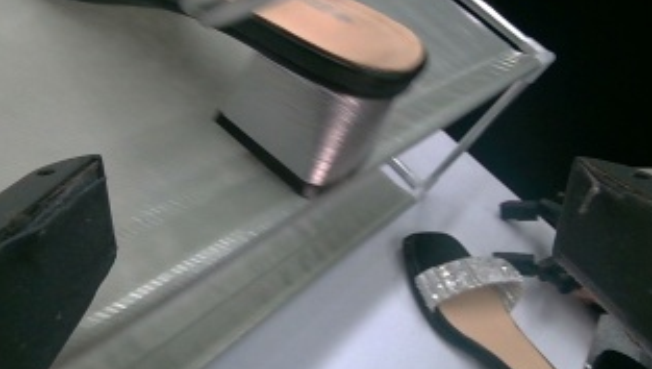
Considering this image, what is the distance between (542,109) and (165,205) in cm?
62.9

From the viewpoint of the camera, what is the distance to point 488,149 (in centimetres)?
69.8

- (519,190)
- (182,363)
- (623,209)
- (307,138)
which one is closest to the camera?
(623,209)

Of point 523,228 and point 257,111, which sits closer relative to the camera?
point 257,111

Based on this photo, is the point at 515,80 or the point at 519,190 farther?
the point at 519,190

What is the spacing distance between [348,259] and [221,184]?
26.7 cm

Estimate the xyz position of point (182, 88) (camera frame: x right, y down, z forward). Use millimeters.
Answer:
(-58, -39, 179)

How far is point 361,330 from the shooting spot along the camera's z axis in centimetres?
36.9

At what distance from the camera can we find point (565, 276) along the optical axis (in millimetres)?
443

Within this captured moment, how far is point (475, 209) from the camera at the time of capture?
0.541 metres

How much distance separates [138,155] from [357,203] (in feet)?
1.039

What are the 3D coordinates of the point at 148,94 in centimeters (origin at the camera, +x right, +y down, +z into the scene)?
(-6.8, -3.4, 17.0)

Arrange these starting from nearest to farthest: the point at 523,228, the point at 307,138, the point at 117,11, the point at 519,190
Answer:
the point at 307,138
the point at 117,11
the point at 523,228
the point at 519,190

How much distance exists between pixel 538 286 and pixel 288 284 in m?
0.295

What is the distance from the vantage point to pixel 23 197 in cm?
6.6

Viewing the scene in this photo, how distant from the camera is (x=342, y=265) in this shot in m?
0.400

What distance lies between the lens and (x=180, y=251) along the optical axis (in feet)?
0.439

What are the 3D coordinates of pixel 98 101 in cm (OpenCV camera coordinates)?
(-8.2, -3.0, 15.9)

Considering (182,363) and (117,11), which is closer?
(117,11)

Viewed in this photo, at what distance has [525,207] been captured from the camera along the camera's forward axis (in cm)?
53.5

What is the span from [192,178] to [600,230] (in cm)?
11.9

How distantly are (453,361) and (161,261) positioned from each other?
329 mm

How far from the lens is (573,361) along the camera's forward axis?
0.453 m
